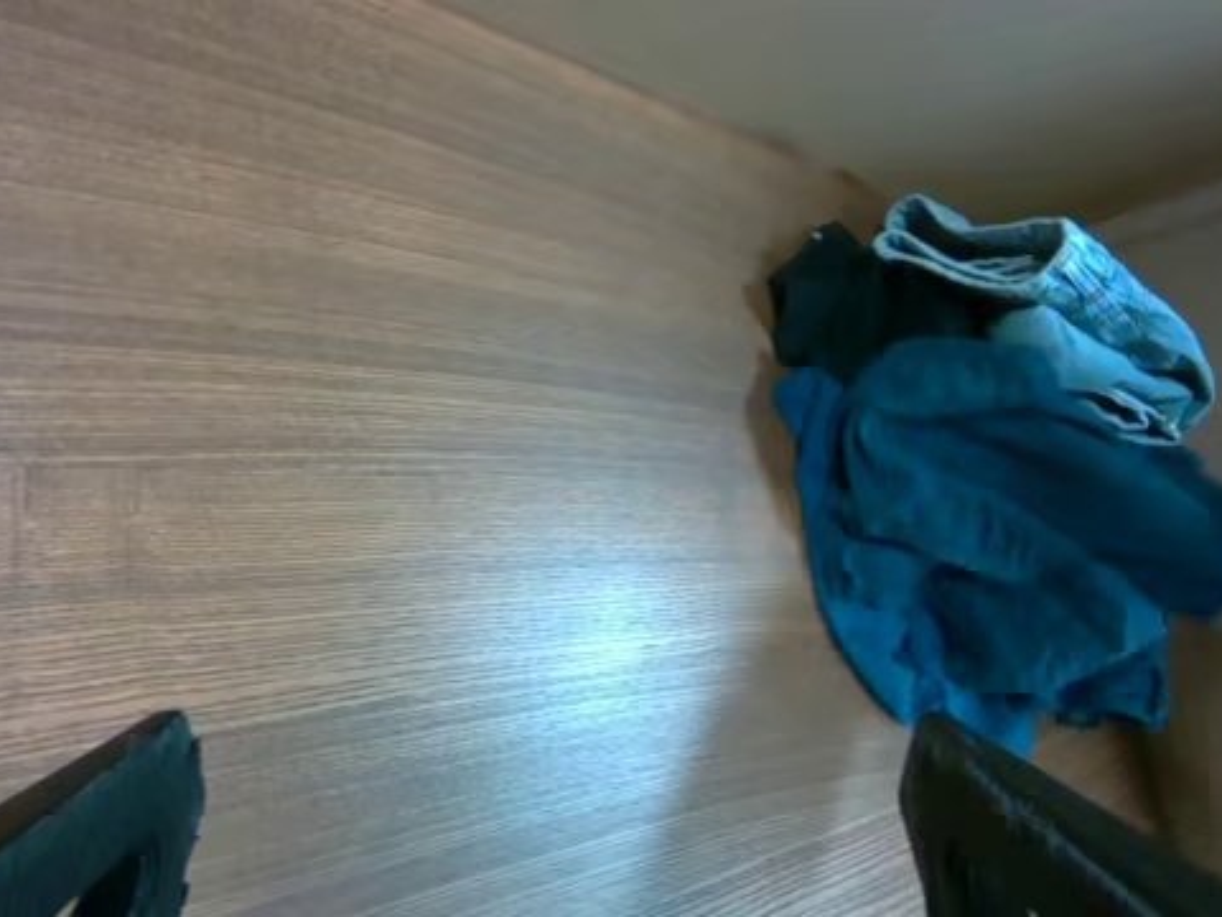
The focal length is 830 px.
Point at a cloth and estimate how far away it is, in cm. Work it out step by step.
Position in the image: (1108, 332)
Edge pixels: (919, 196), (1208, 410)
Apparent size = √((1208 - 919)² + (410 - 196)²) = 360 px
Physical size ≈ 26.7 cm
Distance from the camera = focal length · physical size / apparent size = 830 · 26.7 / 360 = 61.6 cm
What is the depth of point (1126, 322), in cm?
58.0
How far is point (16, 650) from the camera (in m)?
0.279
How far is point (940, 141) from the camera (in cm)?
67.9
